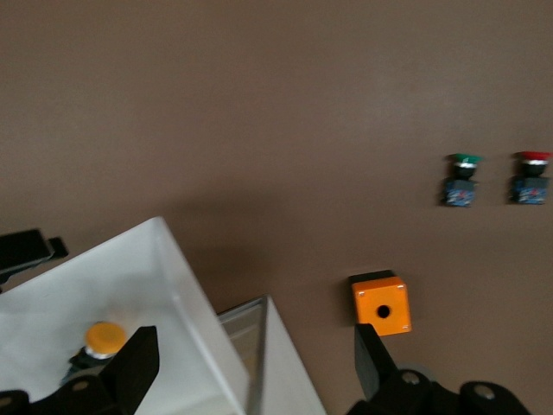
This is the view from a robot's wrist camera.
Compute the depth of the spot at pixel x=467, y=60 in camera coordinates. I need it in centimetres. 49.3 centimetres.
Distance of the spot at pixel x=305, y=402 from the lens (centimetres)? 47.9 centimetres.
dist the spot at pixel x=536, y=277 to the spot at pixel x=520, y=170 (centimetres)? 18.0 centimetres.
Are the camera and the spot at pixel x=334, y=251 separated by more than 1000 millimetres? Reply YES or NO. NO.
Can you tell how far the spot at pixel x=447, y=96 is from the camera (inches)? 19.8 inches.
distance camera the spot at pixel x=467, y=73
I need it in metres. 0.496 metres.
